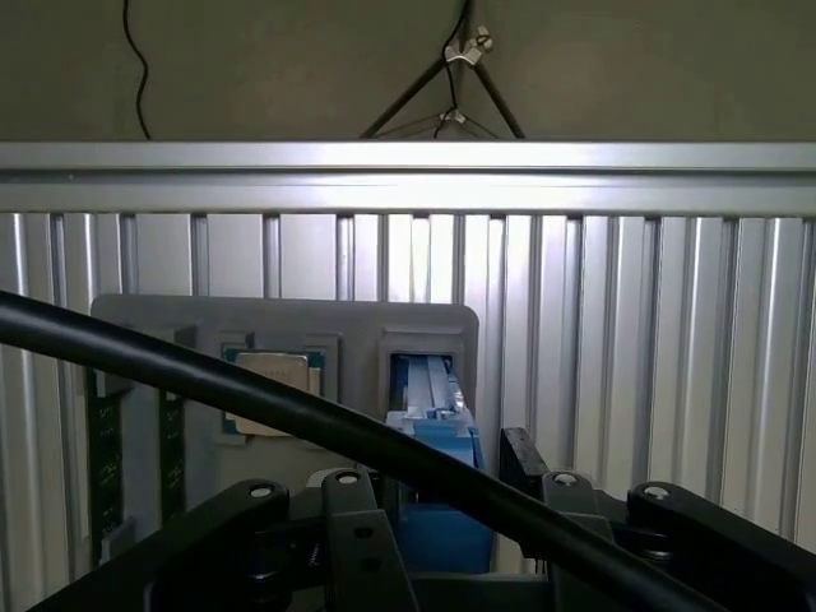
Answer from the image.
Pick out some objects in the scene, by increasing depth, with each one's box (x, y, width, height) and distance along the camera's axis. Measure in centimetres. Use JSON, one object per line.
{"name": "CPU processor chip", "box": [227, 351, 94, 85], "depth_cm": 24.8}
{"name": "black tripod", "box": [361, 27, 164, 112], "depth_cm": 69.5}

